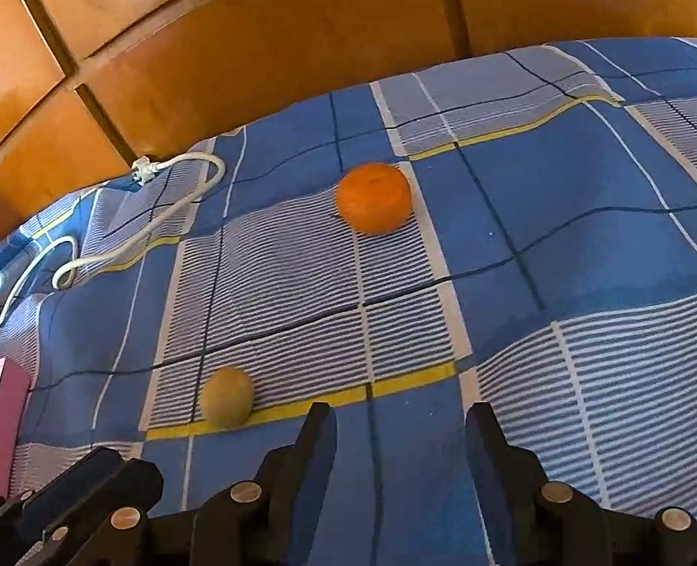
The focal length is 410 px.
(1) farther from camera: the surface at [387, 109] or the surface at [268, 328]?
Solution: the surface at [387, 109]
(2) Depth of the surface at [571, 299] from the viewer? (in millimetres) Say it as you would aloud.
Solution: one hundred fifty-two millimetres
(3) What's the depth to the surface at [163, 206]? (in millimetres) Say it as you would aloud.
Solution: three hundred thirty-one millimetres
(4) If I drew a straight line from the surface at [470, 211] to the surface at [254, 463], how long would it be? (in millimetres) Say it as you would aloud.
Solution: one hundred sixty-five millimetres
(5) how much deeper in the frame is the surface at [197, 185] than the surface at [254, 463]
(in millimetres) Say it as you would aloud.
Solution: one hundred eighty-one millimetres
